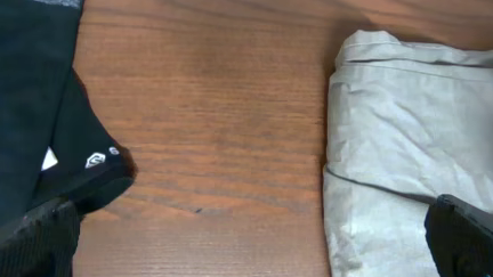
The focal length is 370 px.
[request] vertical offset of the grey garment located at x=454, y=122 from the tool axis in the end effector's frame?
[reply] It's 12.2 cm down.
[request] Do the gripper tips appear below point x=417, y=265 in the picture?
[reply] No.
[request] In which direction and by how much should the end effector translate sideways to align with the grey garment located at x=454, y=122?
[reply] Something like 19.9 cm to the right.
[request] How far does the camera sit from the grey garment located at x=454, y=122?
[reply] 36.5 cm or so.
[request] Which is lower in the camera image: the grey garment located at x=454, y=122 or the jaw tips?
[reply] The jaw tips are lower in the camera image.
